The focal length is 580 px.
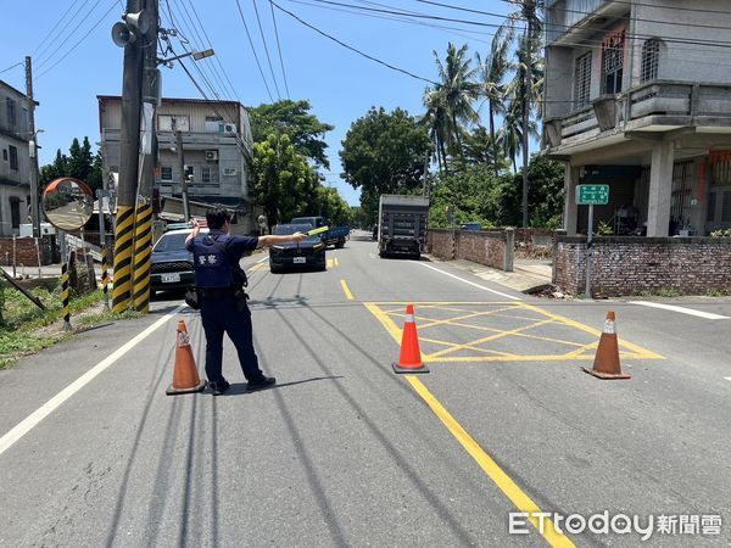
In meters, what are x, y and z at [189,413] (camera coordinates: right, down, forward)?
(-1.62, 1.28, 5.31)

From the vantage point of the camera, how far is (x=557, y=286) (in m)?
14.6

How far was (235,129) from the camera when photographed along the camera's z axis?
46.7 meters

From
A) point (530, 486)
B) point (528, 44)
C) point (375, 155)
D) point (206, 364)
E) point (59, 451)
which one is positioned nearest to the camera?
point (530, 486)

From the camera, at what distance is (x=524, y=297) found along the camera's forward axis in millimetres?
13969

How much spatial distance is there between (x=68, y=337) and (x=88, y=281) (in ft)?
24.5

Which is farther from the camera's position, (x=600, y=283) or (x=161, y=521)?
(x=600, y=283)

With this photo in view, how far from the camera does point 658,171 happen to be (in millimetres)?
17328

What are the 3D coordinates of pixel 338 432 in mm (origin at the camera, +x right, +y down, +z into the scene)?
(-225, 1304, 4750)

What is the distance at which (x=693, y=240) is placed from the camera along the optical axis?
14000 mm

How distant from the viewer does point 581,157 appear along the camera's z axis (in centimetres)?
2267

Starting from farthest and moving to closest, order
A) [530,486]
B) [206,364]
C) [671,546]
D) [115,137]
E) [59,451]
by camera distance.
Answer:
[115,137] > [206,364] > [59,451] > [530,486] > [671,546]

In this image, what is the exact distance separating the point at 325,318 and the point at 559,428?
605 centimetres

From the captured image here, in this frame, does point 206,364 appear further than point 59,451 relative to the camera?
Yes

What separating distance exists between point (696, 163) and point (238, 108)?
36.0m

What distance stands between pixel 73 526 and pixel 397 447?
2224mm

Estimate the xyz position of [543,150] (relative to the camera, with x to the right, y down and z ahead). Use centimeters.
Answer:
(724, -502, 2348)

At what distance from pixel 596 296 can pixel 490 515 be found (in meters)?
11.4

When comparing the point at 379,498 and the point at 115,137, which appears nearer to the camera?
the point at 379,498

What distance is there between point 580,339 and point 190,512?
671 cm

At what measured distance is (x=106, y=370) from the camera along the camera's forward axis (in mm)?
7074

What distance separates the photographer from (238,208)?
44.0m

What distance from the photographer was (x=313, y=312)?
36.7 feet
